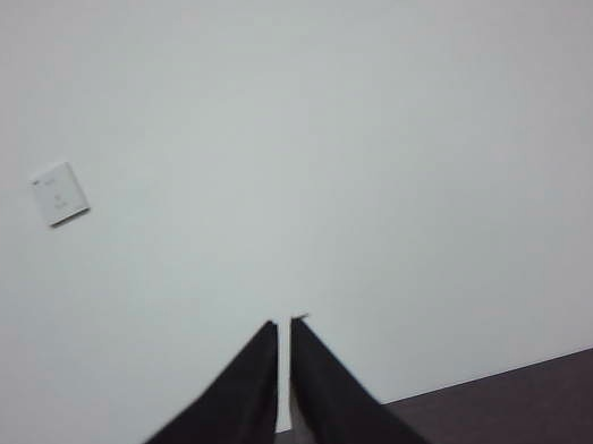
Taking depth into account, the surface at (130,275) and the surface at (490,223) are 58.0 cm apart.
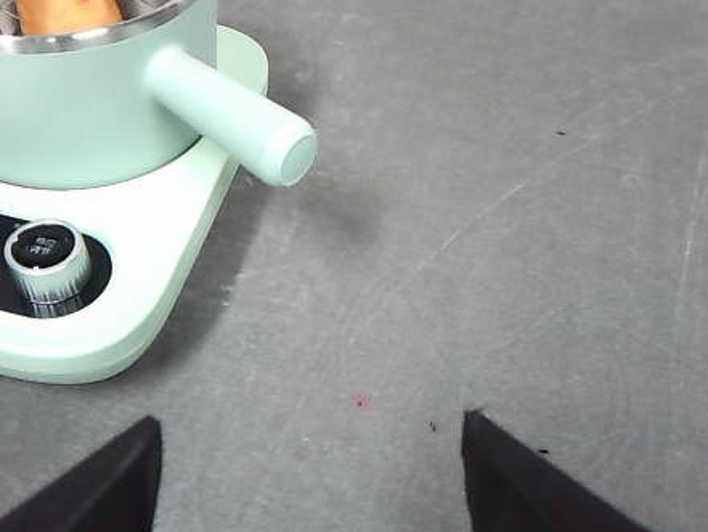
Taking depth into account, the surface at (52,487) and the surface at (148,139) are 28.1 cm apart.
